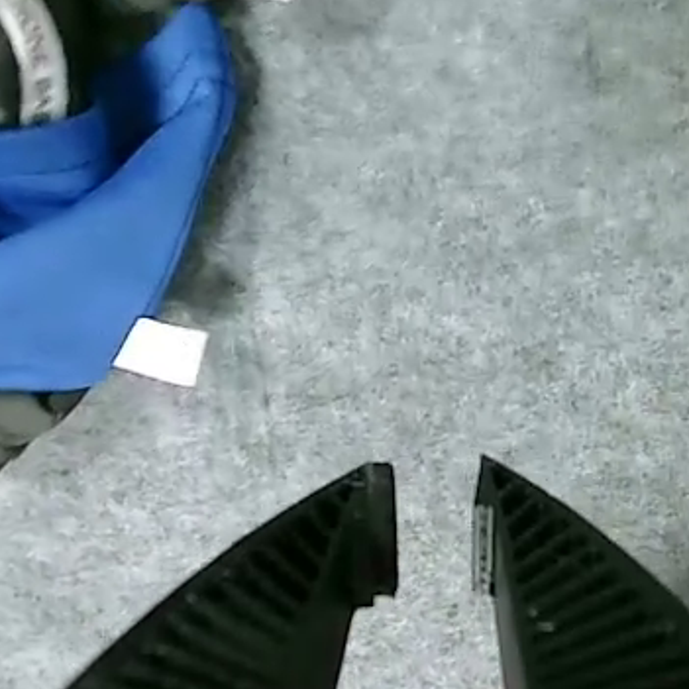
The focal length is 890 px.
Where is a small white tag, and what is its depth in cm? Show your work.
Pixel: (165, 354)
Edge pixels: (125, 342), (201, 361)
Apparent size = sqrt((201 - 125)^2 + (361 - 342)^2) = 78 px
True size ≈ 1.8 cm
Distance from the camera = focal length * true size / apparent size = 890 * 1.8 / 78 = 20.5 cm
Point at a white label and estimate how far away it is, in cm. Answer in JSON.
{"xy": [22, 12], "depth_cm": 17.0}
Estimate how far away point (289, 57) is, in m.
0.204
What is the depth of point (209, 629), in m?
0.096
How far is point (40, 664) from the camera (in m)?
0.265
